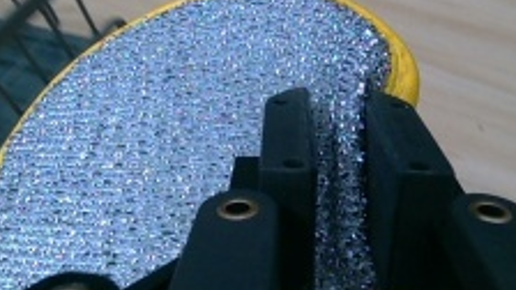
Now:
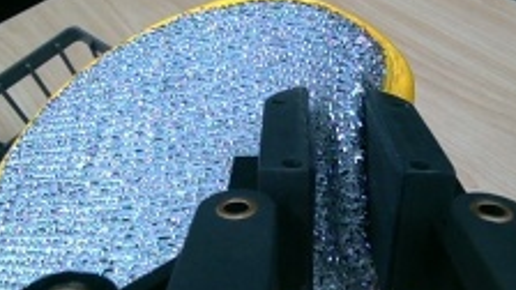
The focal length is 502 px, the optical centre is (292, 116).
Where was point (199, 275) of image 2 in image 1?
on the gripper
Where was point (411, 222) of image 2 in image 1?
on the gripper
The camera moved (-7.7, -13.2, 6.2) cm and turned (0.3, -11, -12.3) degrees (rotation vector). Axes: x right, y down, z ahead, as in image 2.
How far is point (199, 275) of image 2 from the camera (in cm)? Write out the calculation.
Same point in image 1: it moves with the camera, so can't triangulate
Depth by eye ~ 5.8 cm
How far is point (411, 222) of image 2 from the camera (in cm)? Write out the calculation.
Same point in image 1: it moves with the camera, so can't triangulate
Depth by eye ~ 7.6 cm
